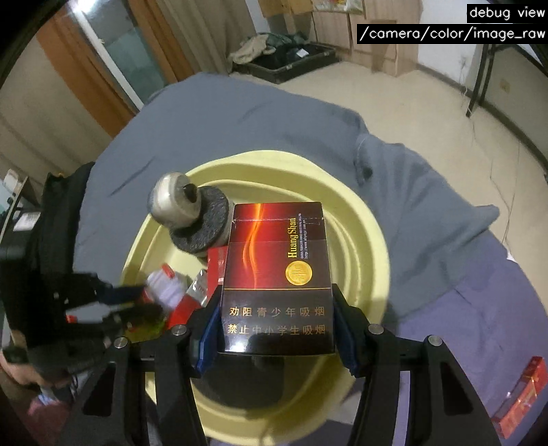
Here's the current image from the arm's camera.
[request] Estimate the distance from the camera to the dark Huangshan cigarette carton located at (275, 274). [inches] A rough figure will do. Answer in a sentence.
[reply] The camera's distance to the dark Huangshan cigarette carton located at (275, 274) comes out to 4 in.
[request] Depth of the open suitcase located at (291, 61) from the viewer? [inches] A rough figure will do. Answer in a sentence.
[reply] The open suitcase located at (291, 61) is at a depth of 46 in.
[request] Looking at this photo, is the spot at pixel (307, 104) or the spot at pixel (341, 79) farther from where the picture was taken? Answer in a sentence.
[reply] Of the spot at pixel (307, 104) and the spot at pixel (341, 79), the more distant from the viewpoint is the spot at pixel (341, 79).
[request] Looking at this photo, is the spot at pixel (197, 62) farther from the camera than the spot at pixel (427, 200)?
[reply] yes
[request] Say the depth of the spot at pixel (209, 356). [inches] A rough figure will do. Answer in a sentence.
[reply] The spot at pixel (209, 356) has a depth from the camera of 3 in.
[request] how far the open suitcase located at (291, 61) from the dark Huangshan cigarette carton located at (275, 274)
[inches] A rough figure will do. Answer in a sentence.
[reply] The distance separating the open suitcase located at (291, 61) and the dark Huangshan cigarette carton located at (275, 274) is roughly 65 in.
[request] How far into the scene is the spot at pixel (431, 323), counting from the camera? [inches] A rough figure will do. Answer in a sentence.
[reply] Seen from the camera, the spot at pixel (431, 323) lies at a depth of 7 in.
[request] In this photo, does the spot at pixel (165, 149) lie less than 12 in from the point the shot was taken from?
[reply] no
